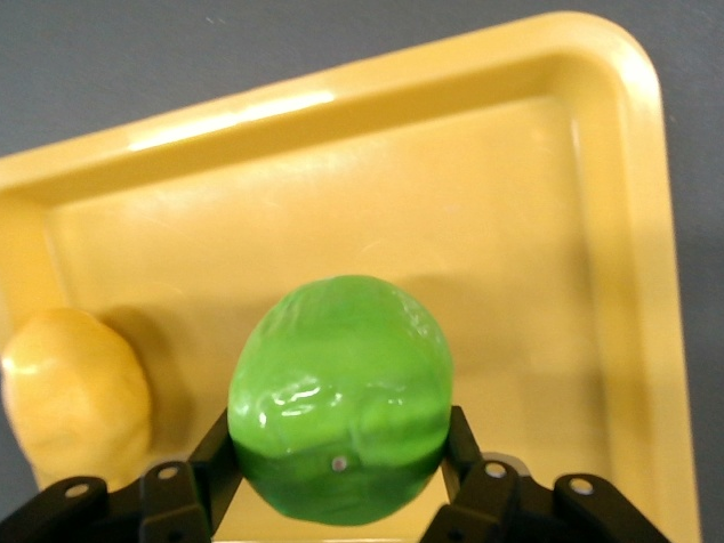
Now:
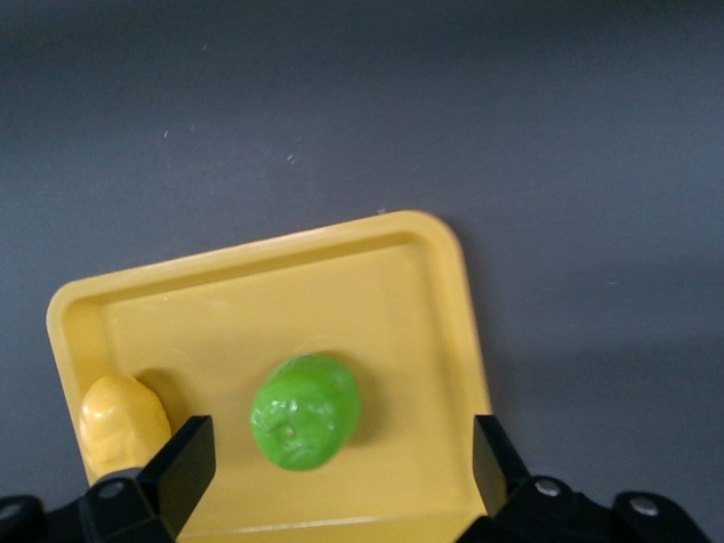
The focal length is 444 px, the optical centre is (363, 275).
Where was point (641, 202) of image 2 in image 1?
out of view
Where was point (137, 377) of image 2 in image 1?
[103, 317]
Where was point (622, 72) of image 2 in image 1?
out of view
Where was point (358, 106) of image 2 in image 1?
out of view
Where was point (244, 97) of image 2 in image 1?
out of view
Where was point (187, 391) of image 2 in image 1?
[177, 341]
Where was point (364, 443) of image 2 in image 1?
hidden
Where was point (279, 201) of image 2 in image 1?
[324, 29]
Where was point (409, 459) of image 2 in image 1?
[521, 454]
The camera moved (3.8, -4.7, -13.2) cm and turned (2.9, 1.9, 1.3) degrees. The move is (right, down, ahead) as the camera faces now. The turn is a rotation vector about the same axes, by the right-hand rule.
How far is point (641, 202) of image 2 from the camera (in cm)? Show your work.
Same point in image 1: out of view, so can't triangulate
Estimated depth ~ 30.5 cm
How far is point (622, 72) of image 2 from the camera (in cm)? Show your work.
Same point in image 1: out of view, so can't triangulate
Estimated depth ~ 29.7 cm
